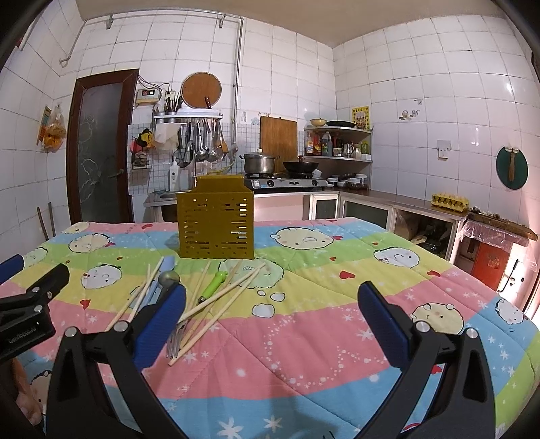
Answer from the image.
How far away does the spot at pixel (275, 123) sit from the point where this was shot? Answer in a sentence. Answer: The distance from the camera to the spot at pixel (275, 123) is 1.93 m.
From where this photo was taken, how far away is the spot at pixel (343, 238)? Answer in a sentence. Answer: In camera coordinates, the spot at pixel (343, 238) has a depth of 0.50 m.
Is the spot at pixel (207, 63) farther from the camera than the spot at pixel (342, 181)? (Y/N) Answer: N.
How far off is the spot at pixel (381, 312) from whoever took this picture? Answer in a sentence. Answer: Seen from the camera, the spot at pixel (381, 312) lies at a depth of 0.08 m.
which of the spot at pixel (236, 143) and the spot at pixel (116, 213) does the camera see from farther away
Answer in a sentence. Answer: Looking at the spot at pixel (236, 143) and the spot at pixel (116, 213), the one further back is the spot at pixel (236, 143).
